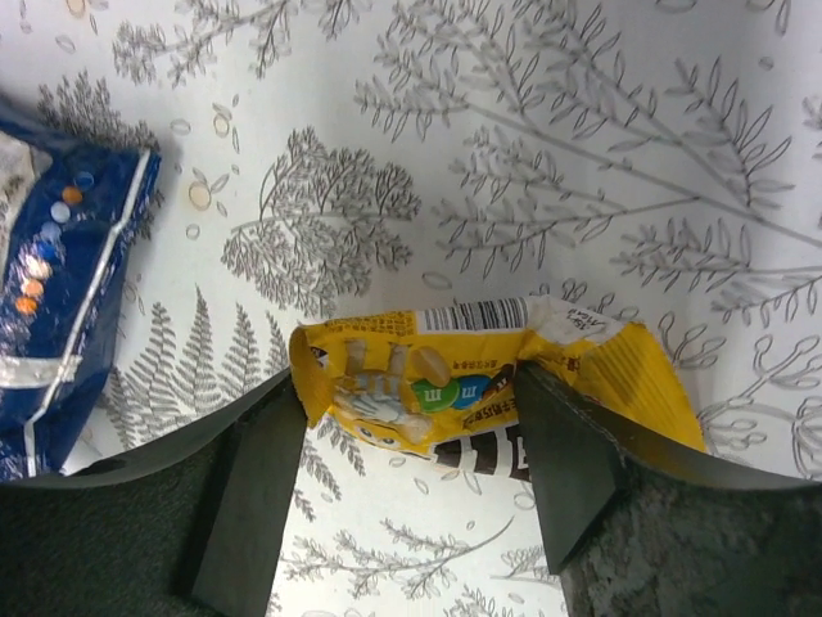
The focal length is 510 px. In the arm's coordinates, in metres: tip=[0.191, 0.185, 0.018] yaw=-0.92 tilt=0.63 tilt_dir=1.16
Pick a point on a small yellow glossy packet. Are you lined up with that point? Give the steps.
Small yellow glossy packet: at (411, 355)
Where the gripper would land if it went straight down: (413, 377)
Error right in the image ≈ 0.007 m
Error up in the image ≈ 0.015 m
Image right, in the arm's axes = (cos(yaw), sin(yaw)) = (cos(-0.92), sin(-0.92)) = (0.606, -0.796)
Image up, in the arm's axes = (-sin(yaw), cos(yaw)) = (0.796, 0.606)
Move = error right × image right + error up × image up = 0.007 × (0.606, -0.796) + 0.015 × (0.796, 0.606) = (0.016, 0.004) m
Target = tip + move = (0.191, 0.185) + (0.016, 0.004) = (0.207, 0.189) m
Length of the move = √(0.016² + 0.004²) = 0.016 m
Lined up (within 0.02 m)? 0.016 < 0.02, so yes
